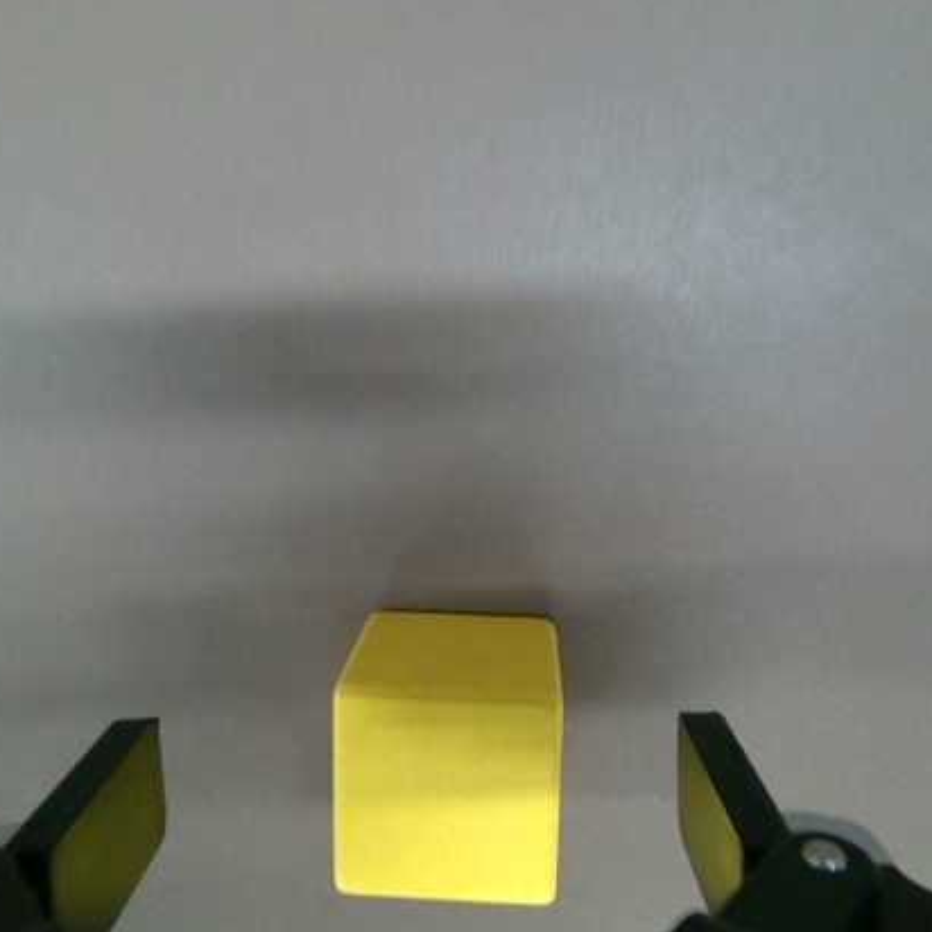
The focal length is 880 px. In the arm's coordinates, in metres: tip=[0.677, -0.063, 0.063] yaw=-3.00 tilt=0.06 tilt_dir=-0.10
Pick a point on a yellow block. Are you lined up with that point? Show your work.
Yellow block: at (451, 697)
Spot straight below the gripper: (438, 662)
Gap right in the picture ≈ 0.003 m
Gap up in the picture ≈ -0.005 m
Picture right, in the arm's axes = (cos(yaw), sin(yaw)) = (cos(-3.00), sin(-3.00)) = (-0.990, -0.141)
Picture up, in the arm's axes = (-sin(yaw), cos(yaw)) = (0.141, -0.990)
Move = gap right × picture right + gap up × picture up = 0.003 × (-0.990, -0.141) + (-0.005) × (0.141, -0.990) = (-0.004, 0.005) m
Goal = tip + move = (0.677, -0.063) + (-0.004, 0.005) = (0.673, -0.058) m
Distance to move = √((-0.004)² + 0.005²) = 0.006 m
Lined up (within 0.02 m)? 0.006 < 0.02, so yes
